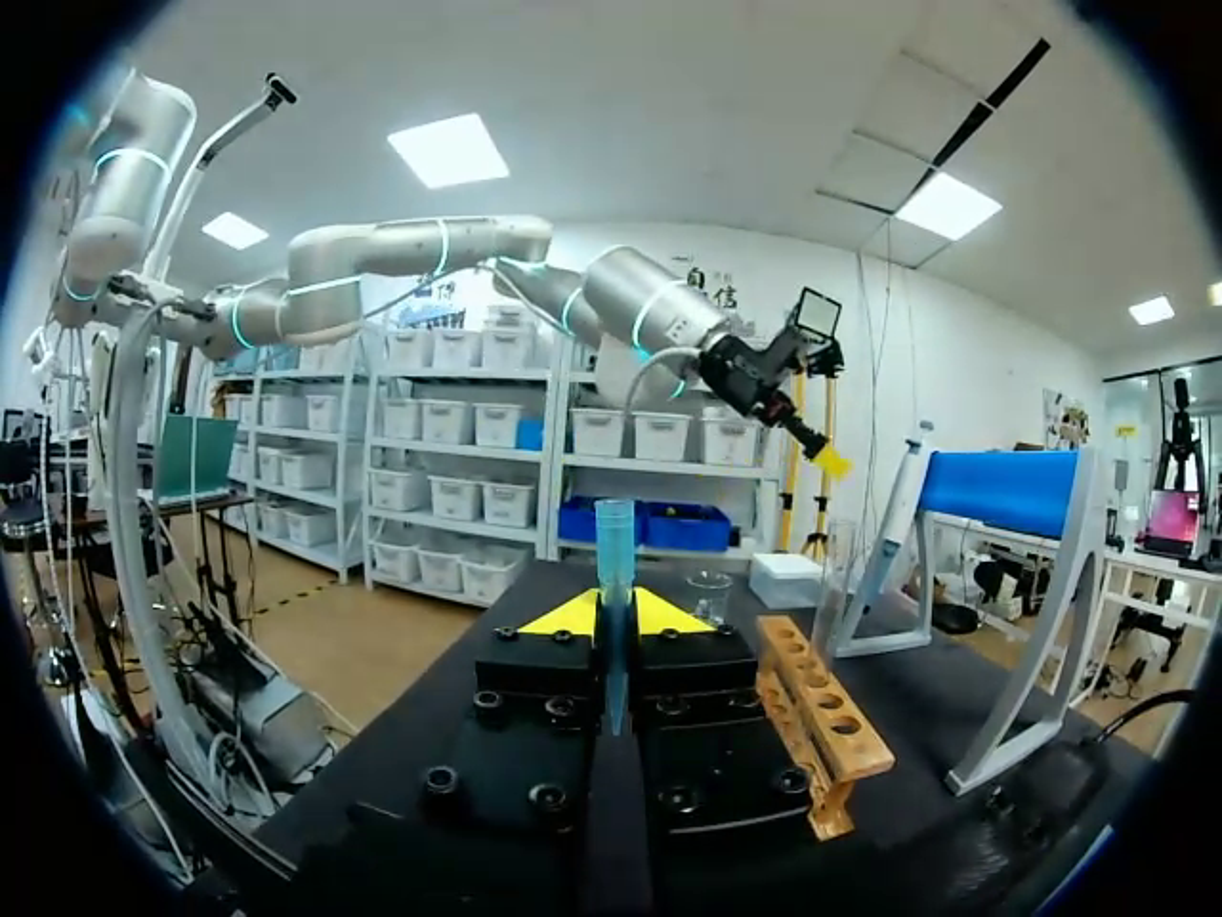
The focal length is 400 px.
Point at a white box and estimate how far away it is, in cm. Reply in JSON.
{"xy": [659, 430], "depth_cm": 198.2}
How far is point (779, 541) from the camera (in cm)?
182.5
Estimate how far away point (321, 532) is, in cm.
232.4
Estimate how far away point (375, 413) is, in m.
2.181
